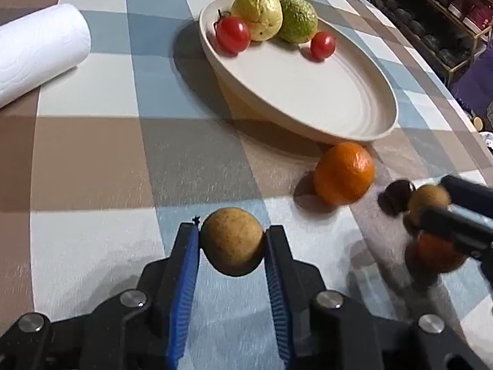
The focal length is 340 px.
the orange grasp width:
3.6 cm
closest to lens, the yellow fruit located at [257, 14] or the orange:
The orange
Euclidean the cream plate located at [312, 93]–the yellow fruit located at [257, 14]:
8.5 cm
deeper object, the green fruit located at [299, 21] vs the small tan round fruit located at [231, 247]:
The green fruit
